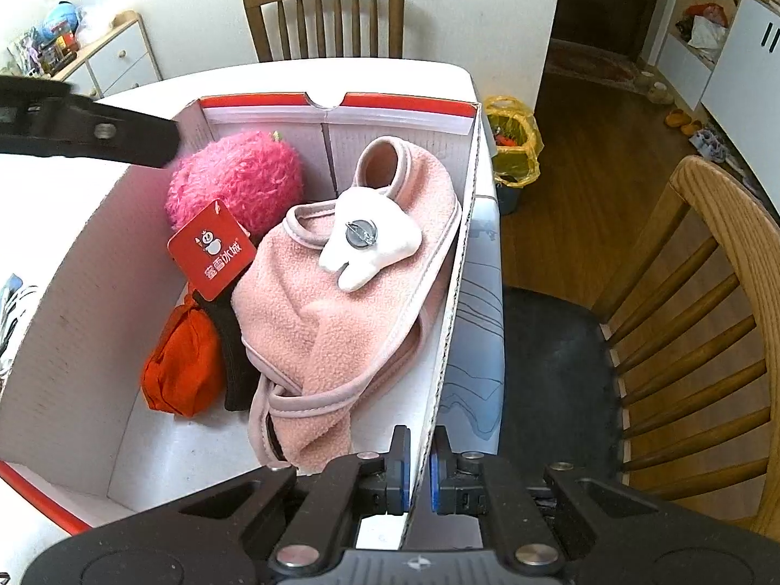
Question: Judging from the image, how far is the pink fleece garment at column 327, row 347 from the white tooth-shaped plush at column 399, row 234?
Answer: About 74 mm.

Question: Before I do anything, I need to know how wide the white tooth-shaped plush at column 399, row 234 is.
Answer: About 54 mm.

